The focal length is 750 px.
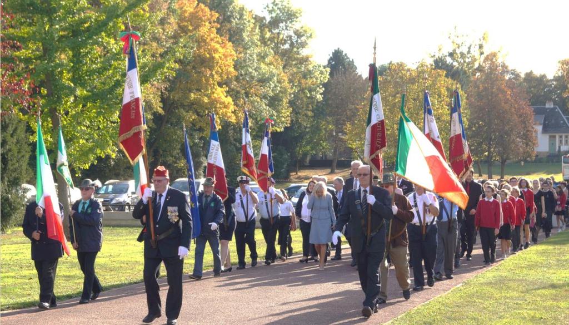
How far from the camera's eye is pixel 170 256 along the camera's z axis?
9.75m

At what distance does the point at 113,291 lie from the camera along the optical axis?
13078 millimetres

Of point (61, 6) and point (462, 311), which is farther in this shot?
point (61, 6)

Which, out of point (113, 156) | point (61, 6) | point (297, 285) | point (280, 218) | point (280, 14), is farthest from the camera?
point (280, 14)

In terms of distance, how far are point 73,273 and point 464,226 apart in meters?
9.00

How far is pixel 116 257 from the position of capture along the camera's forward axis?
61.7 ft

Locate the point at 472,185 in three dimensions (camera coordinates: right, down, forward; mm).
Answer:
(4408, 540, 17672)

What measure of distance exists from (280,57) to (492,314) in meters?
59.5

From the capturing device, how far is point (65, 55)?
25672mm

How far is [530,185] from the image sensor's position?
22.0 metres

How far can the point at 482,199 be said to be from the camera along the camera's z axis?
16875mm

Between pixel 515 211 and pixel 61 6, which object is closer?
pixel 515 211

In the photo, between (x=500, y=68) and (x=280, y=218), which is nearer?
(x=280, y=218)

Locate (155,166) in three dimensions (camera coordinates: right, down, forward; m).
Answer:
(-8.37, 0.23, 48.88)

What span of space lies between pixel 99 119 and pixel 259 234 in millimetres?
7010

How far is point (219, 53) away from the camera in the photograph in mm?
45938

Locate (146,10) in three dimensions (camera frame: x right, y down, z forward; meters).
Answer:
(-6.08, -6.70, 33.34)

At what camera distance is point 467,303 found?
10.9m

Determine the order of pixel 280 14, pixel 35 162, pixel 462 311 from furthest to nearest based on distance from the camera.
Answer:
1. pixel 280 14
2. pixel 35 162
3. pixel 462 311

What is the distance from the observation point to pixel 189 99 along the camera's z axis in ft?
149

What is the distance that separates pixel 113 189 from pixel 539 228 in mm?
22438

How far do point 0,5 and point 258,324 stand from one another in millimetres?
17930

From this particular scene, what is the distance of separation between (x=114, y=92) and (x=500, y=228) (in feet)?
45.1
